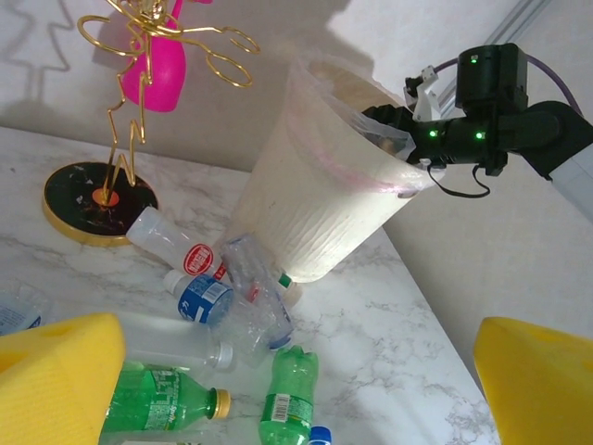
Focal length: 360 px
Determine the lateral and vertical displacement of the end effector required to align it with the green bottle at 284,425 in the tool frame.
a: left by 1.6 centimetres and up by 33.4 centimetres b: left by 1.6 centimetres and down by 33.4 centimetres
b
How far forward is the green bottle at 284,425, measured from the fingertips along where the gripper points?
a: 9.5 centimetres b: 5.1 centimetres c: 17.4 centimetres
c
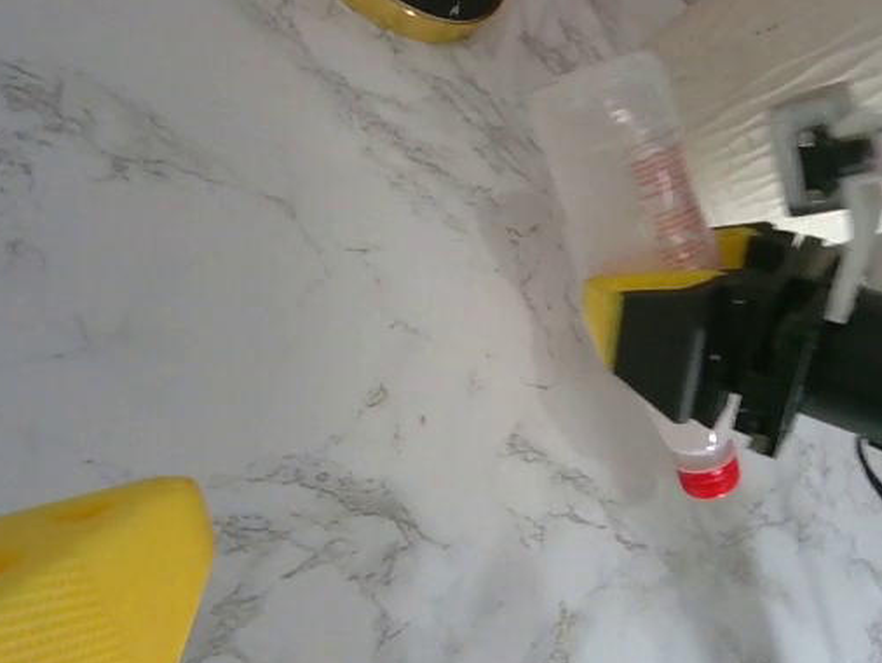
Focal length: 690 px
How far forward is the red cap, measured from the fingertips along where the gripper points?
a: 73.8 centimetres b: 8.5 centimetres c: 35.9 centimetres d: 17.4 centimetres
d
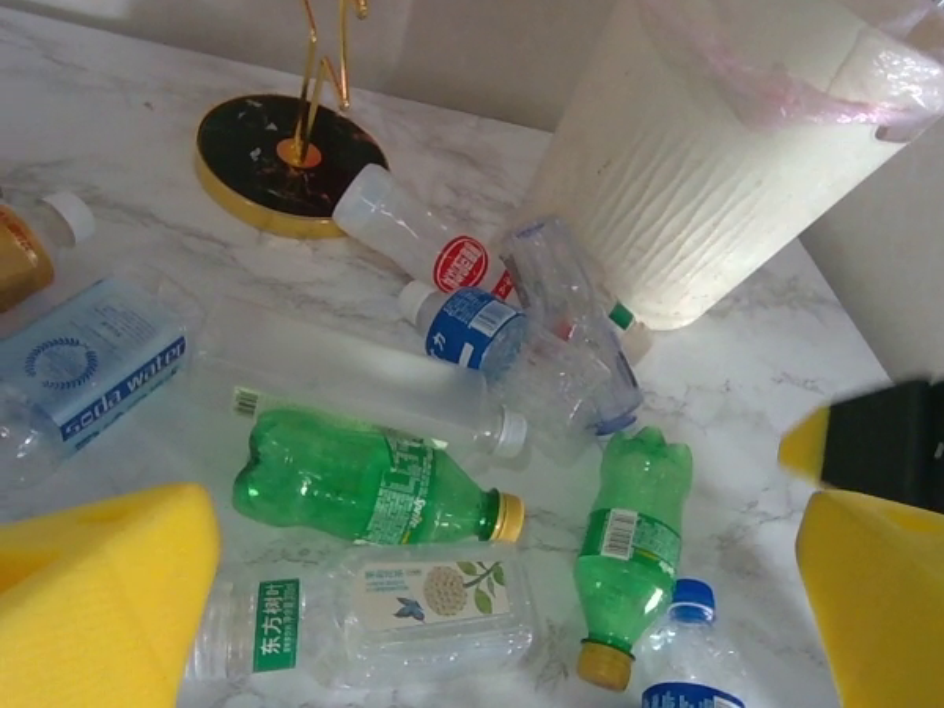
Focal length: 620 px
How far forward is the yellow cap at 606,667, measured from the fingertips along where the gripper points?
a: 13.9 centimetres b: 26.4 centimetres c: 50.3 centimetres d: 7.3 centimetres
a
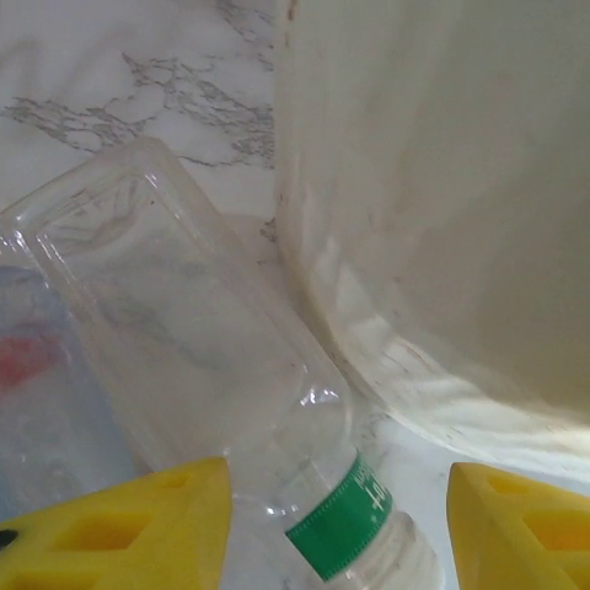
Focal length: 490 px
How far forward is the green label, measured from the fingertips along where the gripper points?
a: 2.9 centimetres b: 1.6 centimetres
a
